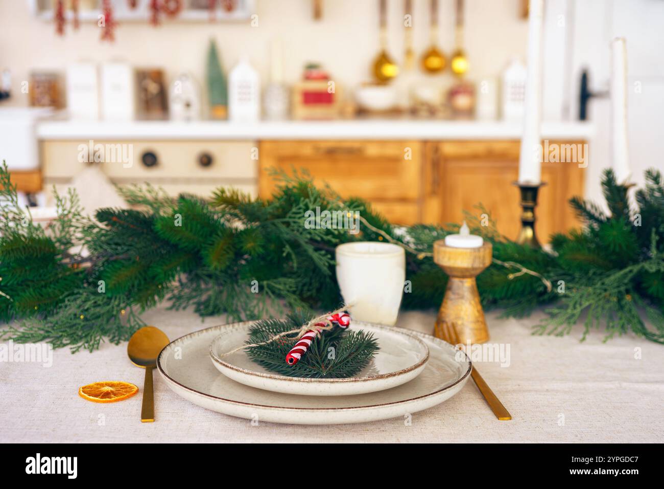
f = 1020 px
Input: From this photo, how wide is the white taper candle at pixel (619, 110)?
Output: 1.9 centimeters
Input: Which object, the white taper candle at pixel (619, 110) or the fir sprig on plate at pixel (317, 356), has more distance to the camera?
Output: The white taper candle
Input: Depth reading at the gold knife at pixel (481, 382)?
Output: 92.1 centimeters
